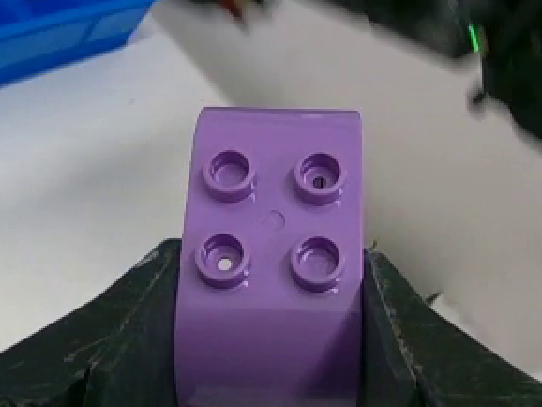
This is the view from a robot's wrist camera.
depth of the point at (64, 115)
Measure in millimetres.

Estimated at 707 millimeters.

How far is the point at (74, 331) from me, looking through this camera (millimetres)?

Somewhere near 98 millimeters.

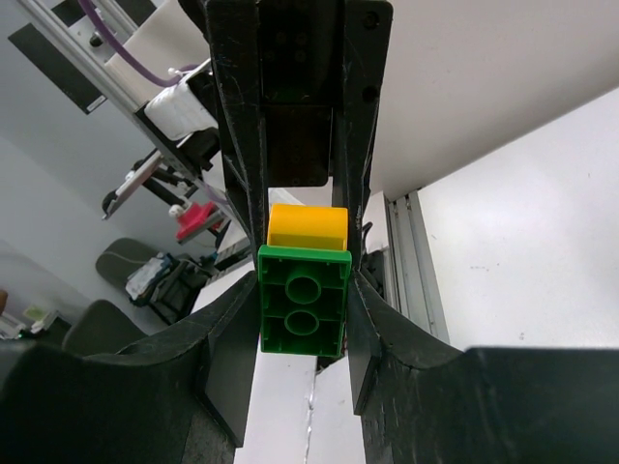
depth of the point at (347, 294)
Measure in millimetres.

Estimated at 131 millimeters.

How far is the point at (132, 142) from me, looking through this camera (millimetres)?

Somewhere near 2311 millimeters.

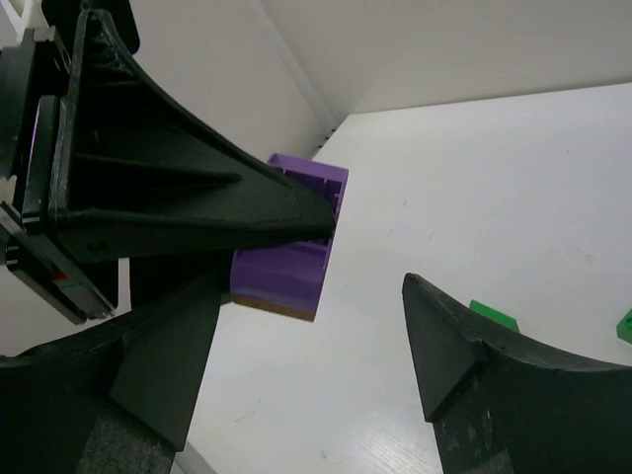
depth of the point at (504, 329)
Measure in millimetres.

Estimated at 93 millimeters.

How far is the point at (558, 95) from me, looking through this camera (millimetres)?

Somewhere near 592 millimeters.

